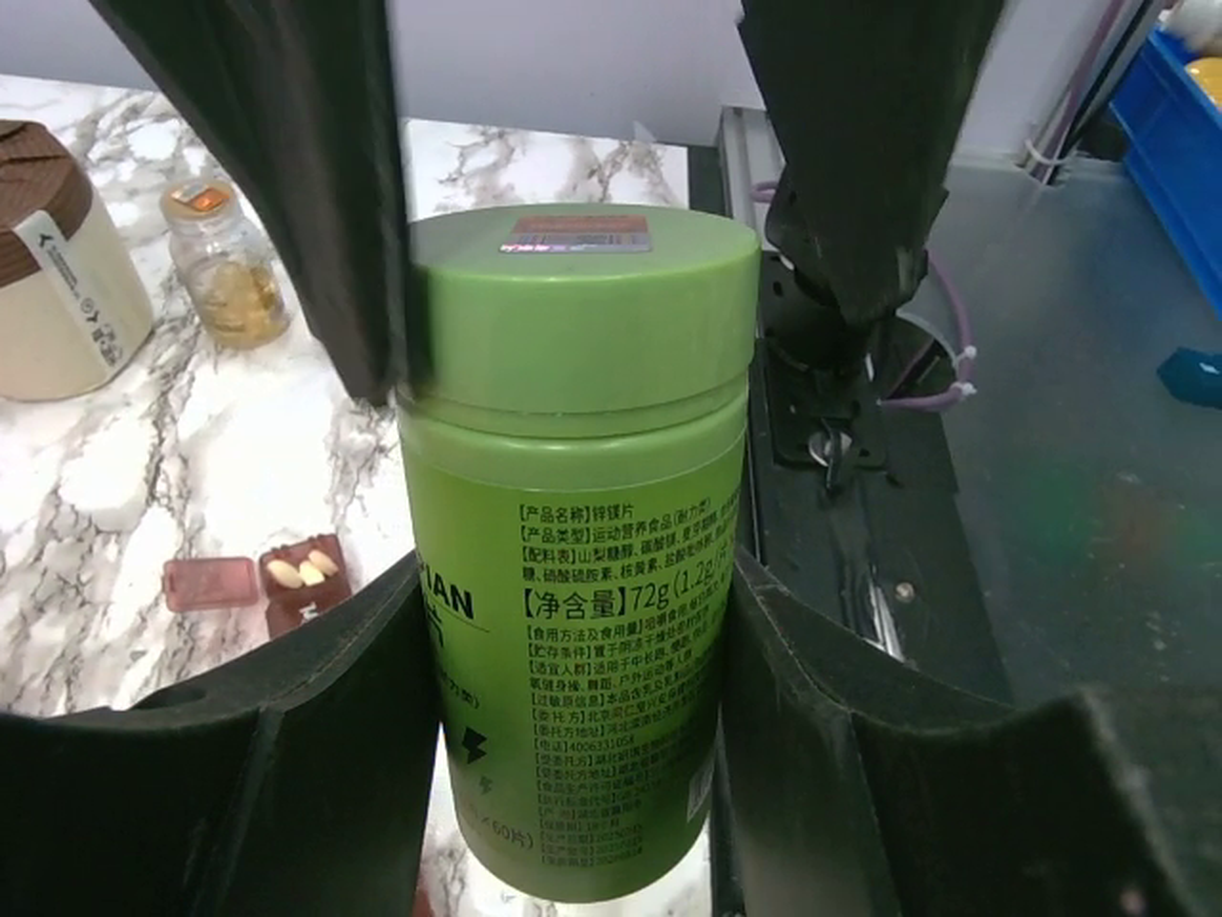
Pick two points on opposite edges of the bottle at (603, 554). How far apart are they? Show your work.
Real size ≈ 4.4 cm
Edges: (416, 538), (732, 565)
Apparent size = sqrt((732 - 416)^2 + (565 - 538)^2) = 317 px
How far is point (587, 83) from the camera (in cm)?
66.9
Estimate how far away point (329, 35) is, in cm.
6.5
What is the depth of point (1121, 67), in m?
0.612
